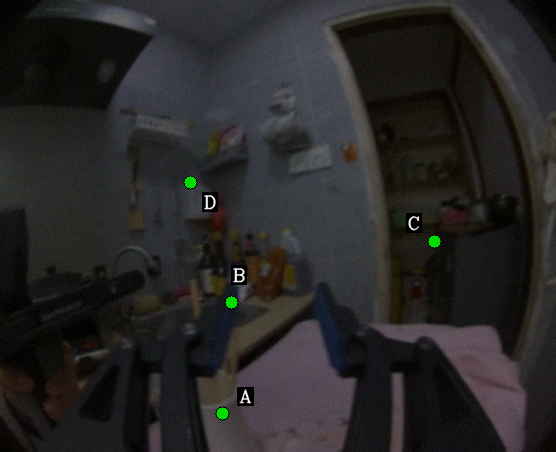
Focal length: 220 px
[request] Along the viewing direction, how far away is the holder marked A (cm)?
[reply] 13 cm, roughly.
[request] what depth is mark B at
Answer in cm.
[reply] Estimated at 11 cm.
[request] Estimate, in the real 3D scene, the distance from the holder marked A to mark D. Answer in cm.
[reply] Just about 100 cm.
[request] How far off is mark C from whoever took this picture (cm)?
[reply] The camera is 122 cm from mark C.
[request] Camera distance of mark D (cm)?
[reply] 98 cm from the camera.
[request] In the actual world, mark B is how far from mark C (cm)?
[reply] Estimated: 157 cm.
